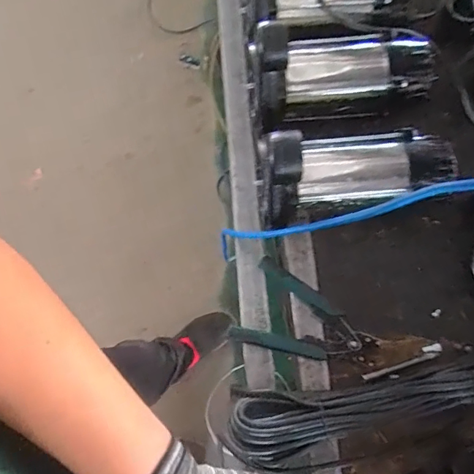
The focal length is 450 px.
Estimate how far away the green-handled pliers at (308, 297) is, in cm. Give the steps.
Opposite edges: (262, 259), (375, 344)
Real span parallel to the image plane ≈ 17.7 cm
Apparent span = √((375 − 262)² + (344 − 259)²) = 141 px
Distance from the camera = focal length × real span ÷ apparent span = 450 × 17.7 ÷ 141 = 56.5 cm
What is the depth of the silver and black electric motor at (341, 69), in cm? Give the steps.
Opposite edges: (255, 81), (434, 55)
Real span parallel to the image plane ≈ 23.5 cm
Apparent span = √((434 − 255)² + (81 − 55)²) = 181 px
Distance from the camera = focal length × real span ÷ apparent span = 450 × 23.5 ÷ 181 = 58.4 cm
